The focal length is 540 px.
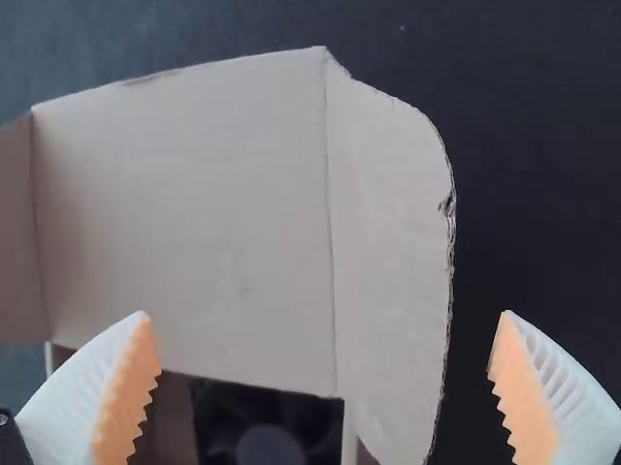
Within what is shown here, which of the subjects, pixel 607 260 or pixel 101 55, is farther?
pixel 101 55

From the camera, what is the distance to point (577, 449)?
0.086 meters

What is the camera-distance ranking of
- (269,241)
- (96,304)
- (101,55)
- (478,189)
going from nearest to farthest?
1. (269,241)
2. (96,304)
3. (478,189)
4. (101,55)

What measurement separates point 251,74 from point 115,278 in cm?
10.9

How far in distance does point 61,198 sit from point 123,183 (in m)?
0.042

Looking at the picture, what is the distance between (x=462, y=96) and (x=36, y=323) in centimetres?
25.8

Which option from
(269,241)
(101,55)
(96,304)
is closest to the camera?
(269,241)

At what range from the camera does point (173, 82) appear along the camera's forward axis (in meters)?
0.205

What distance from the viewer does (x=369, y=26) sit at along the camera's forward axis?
0.295m

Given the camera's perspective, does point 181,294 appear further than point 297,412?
No

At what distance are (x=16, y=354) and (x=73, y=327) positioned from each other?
0.210 m

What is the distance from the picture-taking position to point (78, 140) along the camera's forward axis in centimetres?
22.4

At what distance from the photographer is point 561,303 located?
0.246m

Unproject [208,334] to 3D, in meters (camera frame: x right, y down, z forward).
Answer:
(-0.045, 0.037, 0.212)

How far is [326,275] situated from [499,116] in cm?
14.4

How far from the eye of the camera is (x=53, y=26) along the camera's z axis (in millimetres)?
407

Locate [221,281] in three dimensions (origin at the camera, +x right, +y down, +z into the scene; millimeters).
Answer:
(-38, 15, 207)

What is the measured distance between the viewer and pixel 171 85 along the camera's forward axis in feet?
0.673

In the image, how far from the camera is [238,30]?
1.073 feet

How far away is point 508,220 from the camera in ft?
0.851

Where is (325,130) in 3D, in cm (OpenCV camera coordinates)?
(0.3, -4.0, 18.3)

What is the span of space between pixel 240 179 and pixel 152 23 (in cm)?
23.3
